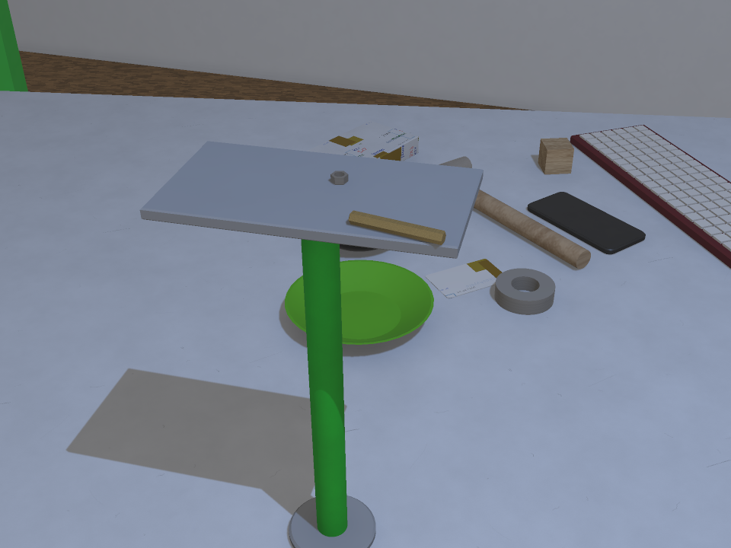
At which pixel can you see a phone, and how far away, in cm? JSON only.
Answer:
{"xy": [586, 222], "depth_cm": 112.6}

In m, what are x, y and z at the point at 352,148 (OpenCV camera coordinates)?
(-0.019, -0.184, 1.278)

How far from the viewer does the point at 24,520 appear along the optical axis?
729mm

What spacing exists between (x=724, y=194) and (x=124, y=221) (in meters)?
0.800

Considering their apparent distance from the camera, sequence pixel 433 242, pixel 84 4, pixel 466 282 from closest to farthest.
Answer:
pixel 433 242
pixel 466 282
pixel 84 4

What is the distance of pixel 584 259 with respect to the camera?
1042 millimetres

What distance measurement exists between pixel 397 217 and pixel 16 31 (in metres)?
4.123

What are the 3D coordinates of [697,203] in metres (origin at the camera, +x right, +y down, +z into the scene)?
(0.439, -0.093, 1.155)

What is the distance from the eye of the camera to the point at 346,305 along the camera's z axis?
3.218 feet

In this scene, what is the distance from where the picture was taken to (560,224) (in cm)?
112.5

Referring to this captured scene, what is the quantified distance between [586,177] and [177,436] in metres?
0.721

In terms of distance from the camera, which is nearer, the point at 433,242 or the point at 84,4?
the point at 433,242

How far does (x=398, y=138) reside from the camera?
1304mm

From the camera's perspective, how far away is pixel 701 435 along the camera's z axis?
2.646 feet

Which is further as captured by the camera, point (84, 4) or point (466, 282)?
point (84, 4)

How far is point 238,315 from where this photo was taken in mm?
974

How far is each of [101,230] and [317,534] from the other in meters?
0.593

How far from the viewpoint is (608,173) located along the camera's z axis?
126.4 centimetres
